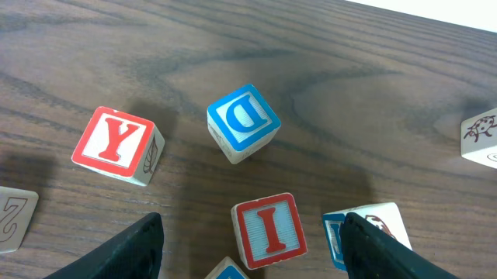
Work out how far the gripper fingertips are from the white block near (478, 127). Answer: 7.1 inches
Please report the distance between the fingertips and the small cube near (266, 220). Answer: 0.9 inches
